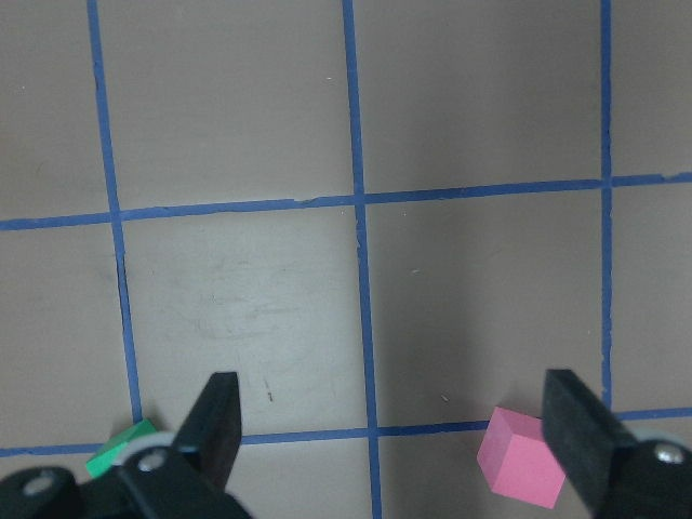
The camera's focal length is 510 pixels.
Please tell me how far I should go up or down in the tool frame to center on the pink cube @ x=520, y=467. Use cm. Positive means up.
-20.7
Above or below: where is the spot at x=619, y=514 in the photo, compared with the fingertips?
below
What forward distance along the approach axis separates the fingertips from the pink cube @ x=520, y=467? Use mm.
261
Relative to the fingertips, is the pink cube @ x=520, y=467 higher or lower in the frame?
lower
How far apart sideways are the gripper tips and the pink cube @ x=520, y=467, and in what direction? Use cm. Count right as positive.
13.2
